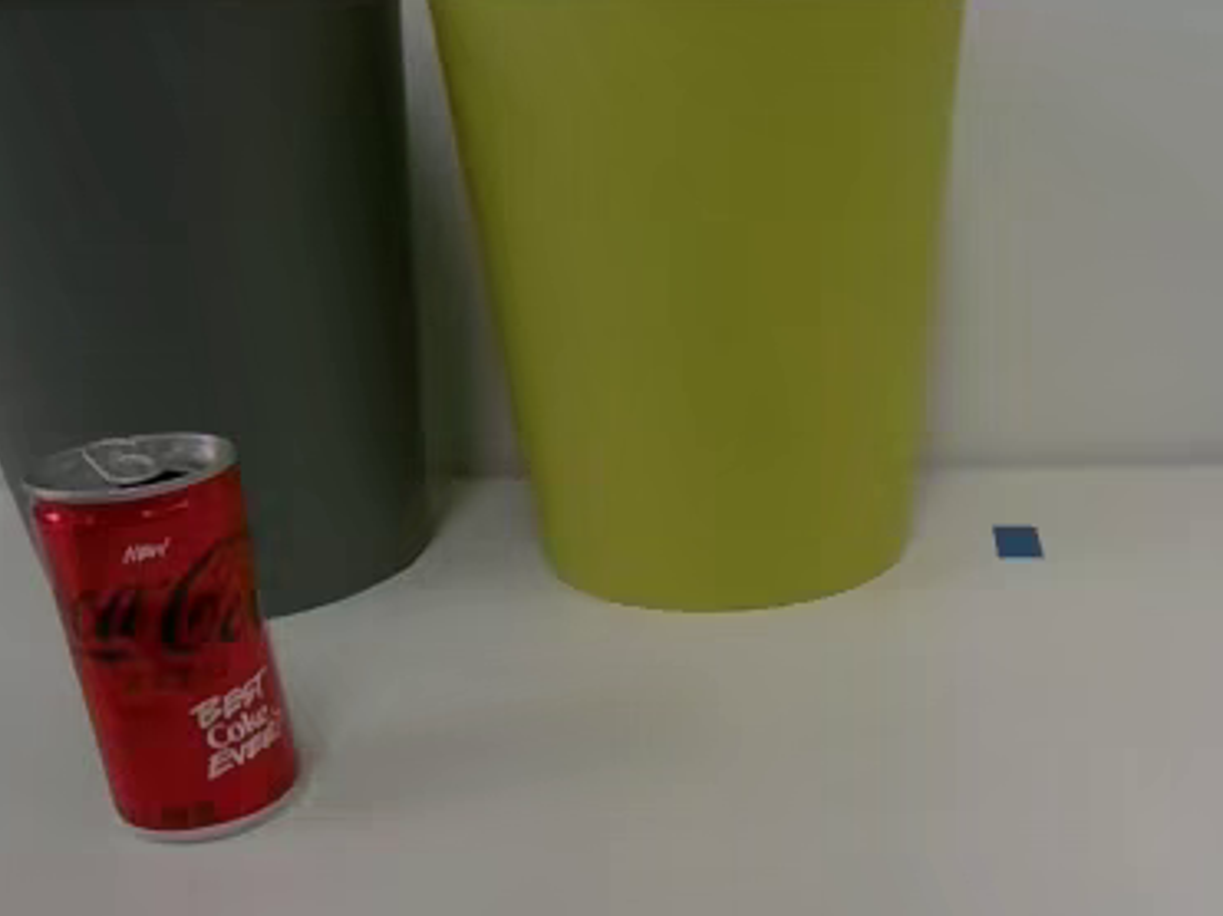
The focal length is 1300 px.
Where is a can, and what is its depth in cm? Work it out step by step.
Position in the image: (163, 634)
Edges: (123, 439), (203, 833)
Apparent size = √((203 − 123)² + (833 − 439)²) = 402 px
Real size ≈ 11.1 cm
Depth = focal length × real size / apparent size = 1300 × 11.1 / 402 = 35.9 cm
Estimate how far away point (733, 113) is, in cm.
40.8
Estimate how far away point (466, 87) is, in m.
0.44
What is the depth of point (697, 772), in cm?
39.0
